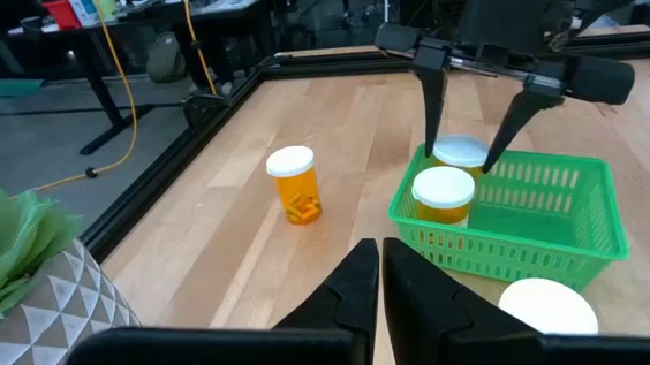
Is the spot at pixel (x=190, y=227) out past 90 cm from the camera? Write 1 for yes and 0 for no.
0
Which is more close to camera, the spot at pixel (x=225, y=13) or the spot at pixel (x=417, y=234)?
The spot at pixel (x=417, y=234)
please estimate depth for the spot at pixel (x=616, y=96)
25.9 cm
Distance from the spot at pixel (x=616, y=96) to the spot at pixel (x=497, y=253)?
14.1 cm
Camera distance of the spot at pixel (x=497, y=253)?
25.9 cm
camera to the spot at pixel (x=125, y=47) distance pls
346.4 cm
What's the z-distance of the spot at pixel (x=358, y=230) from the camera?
35.0 cm
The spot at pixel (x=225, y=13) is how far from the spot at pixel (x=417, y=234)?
178.2 cm
